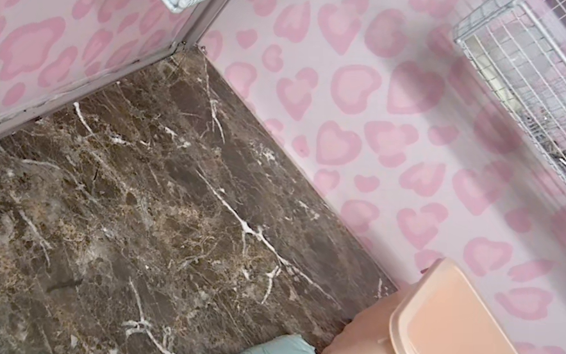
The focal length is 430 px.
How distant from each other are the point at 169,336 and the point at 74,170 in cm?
20.0

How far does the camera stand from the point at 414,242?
0.790 metres

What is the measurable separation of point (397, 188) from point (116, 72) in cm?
46.7

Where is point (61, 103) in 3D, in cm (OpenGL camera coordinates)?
(-26.3, 8.5, -47.3)

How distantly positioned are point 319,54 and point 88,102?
14.48 inches

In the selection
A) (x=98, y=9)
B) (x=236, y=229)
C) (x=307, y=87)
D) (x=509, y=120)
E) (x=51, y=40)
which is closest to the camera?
(x=51, y=40)

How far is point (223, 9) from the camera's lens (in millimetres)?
731

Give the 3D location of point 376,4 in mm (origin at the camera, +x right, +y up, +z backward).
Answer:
(114, 218, -676)

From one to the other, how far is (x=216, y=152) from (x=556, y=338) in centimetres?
57.7

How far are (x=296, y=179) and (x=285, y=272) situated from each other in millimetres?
182

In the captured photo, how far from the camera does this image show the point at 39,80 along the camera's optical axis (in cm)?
45.8

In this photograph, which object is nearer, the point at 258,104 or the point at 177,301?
the point at 177,301

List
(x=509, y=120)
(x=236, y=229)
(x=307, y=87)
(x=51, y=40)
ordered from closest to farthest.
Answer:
(x=51, y=40), (x=236, y=229), (x=509, y=120), (x=307, y=87)

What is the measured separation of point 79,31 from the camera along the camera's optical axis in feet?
1.542

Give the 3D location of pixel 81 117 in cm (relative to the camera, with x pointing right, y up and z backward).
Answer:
(-24.3, 7.1, -48.7)

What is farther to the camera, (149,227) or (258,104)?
(258,104)

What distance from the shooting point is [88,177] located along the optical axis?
44.9 cm

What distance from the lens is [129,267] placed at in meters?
0.430

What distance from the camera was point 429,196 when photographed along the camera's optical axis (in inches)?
29.72

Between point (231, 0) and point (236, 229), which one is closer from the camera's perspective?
point (236, 229)

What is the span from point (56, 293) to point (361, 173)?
0.534 metres

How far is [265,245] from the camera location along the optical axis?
1.996 ft

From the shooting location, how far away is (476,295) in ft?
2.007
